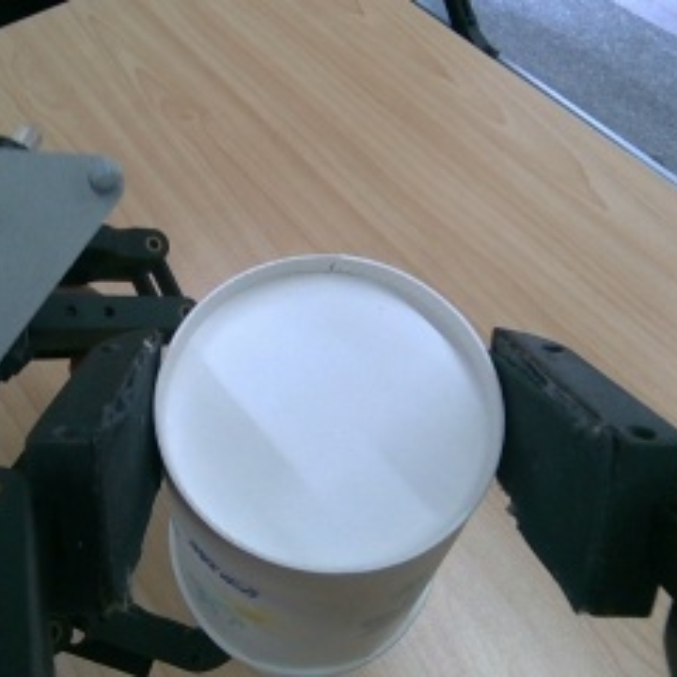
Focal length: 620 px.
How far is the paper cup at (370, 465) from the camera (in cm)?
8.3
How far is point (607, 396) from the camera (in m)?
0.077
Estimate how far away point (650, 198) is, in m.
0.360
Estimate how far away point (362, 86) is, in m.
0.412
